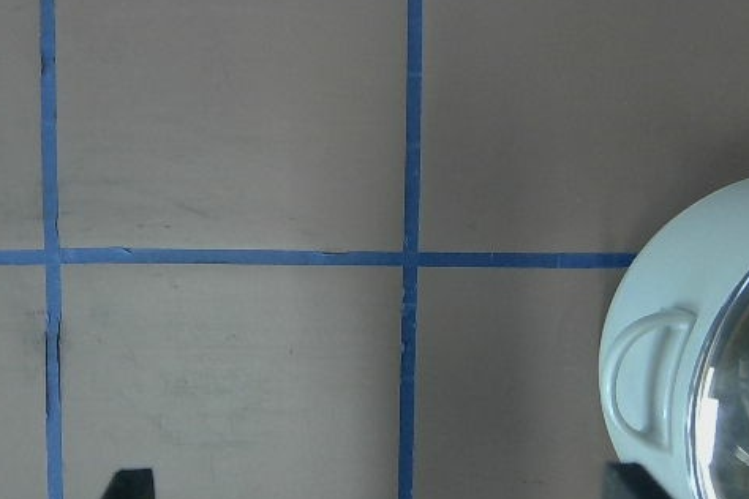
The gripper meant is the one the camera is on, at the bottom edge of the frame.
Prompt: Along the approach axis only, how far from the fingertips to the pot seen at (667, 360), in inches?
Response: 8.1 in

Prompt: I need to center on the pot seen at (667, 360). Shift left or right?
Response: right

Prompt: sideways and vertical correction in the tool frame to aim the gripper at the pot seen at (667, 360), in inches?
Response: right: 6.5 in / down: 1.4 in

